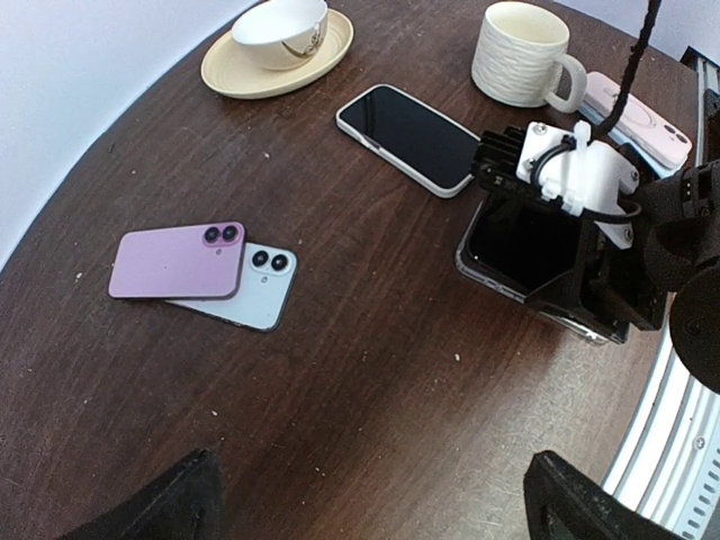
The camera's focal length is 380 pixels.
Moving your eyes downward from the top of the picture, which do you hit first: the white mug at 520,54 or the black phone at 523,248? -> the white mug
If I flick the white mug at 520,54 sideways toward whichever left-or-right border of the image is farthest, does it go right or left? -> left
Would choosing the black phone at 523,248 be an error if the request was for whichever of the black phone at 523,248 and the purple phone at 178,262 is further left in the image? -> yes
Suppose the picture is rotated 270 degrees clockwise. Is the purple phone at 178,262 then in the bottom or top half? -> bottom
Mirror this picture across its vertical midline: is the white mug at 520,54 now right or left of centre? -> left
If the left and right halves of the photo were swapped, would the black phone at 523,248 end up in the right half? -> no
